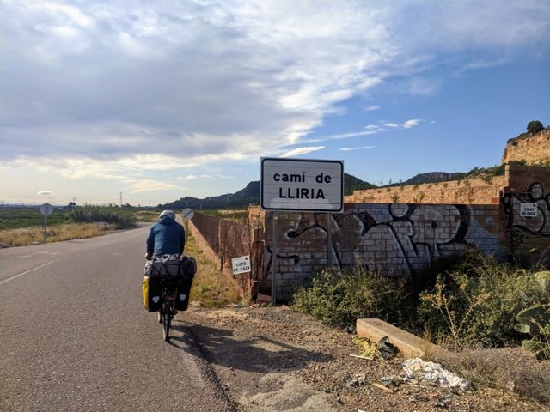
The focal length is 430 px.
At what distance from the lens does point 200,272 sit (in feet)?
42.0

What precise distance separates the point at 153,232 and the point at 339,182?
369 cm

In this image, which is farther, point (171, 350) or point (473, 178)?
point (473, 178)

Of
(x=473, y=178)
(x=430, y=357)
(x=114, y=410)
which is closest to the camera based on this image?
(x=114, y=410)

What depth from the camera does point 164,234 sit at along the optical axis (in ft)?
21.3

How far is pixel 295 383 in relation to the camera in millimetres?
4324

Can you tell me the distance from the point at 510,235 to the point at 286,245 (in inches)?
225

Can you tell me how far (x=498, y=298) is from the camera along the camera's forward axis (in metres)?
6.67

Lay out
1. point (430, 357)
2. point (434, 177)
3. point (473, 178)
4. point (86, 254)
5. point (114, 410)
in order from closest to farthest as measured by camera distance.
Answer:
1. point (114, 410)
2. point (430, 357)
3. point (473, 178)
4. point (86, 254)
5. point (434, 177)

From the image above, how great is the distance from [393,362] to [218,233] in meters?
9.43

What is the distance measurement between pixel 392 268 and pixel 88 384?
6.67 meters

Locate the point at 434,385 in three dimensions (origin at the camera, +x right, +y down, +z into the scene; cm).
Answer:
(148, 167, 398)

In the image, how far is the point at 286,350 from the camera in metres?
5.36

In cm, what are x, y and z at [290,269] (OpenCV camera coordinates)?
(30, 127, 852)

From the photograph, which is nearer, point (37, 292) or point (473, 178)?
point (37, 292)

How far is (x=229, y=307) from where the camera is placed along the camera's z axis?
800 cm

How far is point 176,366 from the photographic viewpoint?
484 centimetres

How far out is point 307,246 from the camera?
8.68 metres

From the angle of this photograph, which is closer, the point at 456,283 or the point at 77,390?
the point at 77,390

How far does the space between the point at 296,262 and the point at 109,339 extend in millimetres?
3905

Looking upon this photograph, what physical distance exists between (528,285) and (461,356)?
132 inches

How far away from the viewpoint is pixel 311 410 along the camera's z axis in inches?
146

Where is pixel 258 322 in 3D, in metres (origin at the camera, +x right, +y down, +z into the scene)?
(-0.26, 1.84, 6.76)
